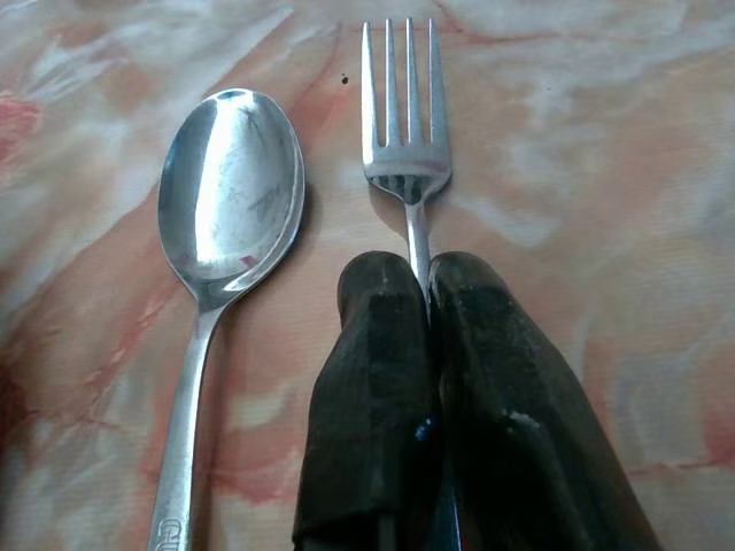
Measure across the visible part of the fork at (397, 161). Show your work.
True size ≈ 2.3 cm
Edges: (363, 164), (449, 157)
Apparent size = sqrt((449 - 363)^2 + (164 - 157)^2) = 86 px
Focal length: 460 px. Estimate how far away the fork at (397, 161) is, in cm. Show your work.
Depth = focal length * true size / apparent size = 460 * 2.3 / 86 = 12.3 cm
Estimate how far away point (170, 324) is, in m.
0.12
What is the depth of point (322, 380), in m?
0.07
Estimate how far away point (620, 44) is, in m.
0.13
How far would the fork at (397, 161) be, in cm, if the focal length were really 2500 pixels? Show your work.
Depth = focal length * true size / apparent size = 2500 * 2.3 / 86 = 66.9 cm
